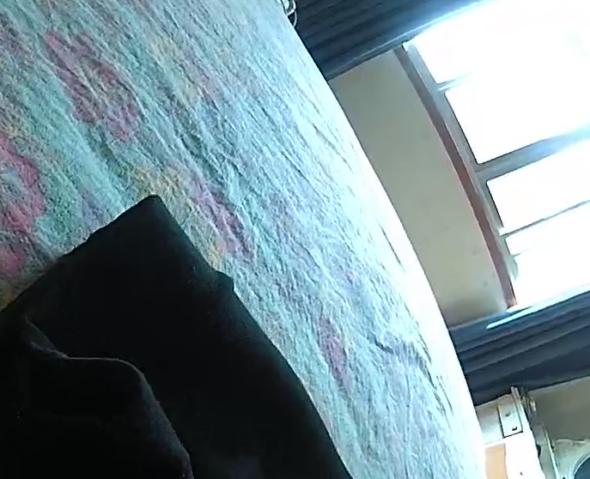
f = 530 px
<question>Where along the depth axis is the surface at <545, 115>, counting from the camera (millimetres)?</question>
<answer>About 3184 millimetres</answer>
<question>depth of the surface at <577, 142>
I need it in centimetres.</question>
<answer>About 318.2 centimetres</answer>
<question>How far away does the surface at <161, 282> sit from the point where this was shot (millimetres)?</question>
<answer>About 188 millimetres</answer>
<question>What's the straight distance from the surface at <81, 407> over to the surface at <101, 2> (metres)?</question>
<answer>About 0.299 metres</answer>
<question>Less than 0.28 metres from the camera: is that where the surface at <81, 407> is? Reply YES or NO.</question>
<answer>YES</answer>
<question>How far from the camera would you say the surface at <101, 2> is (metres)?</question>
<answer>About 0.325 metres</answer>
